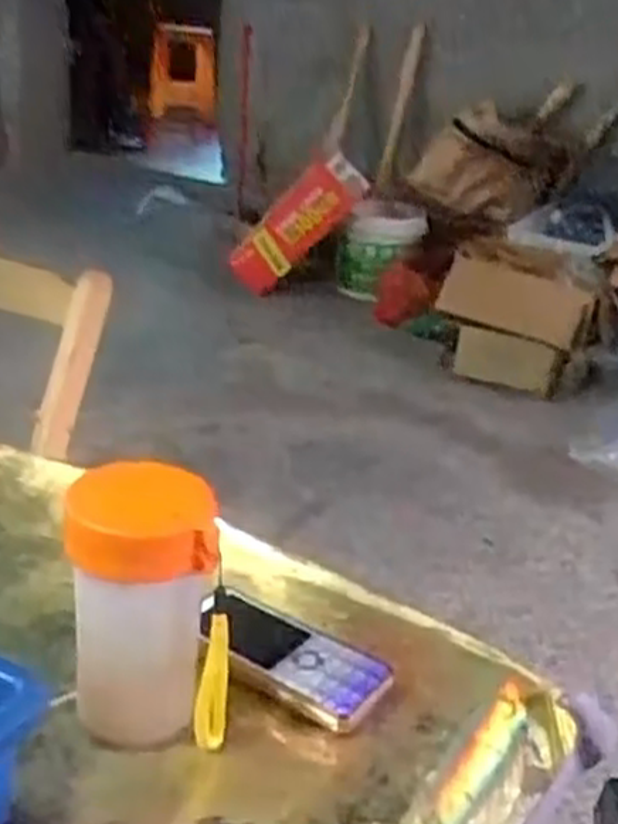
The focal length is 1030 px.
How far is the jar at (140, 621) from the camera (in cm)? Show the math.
Endpoints: (140, 460), (140, 747)
Actual span ≈ 14.1 cm
Span in the image = 747 - 460 = 287 px
Distance from the camera = focal length · actual span / span in the image = 1030 · 14.1 / 287 = 50.6 cm
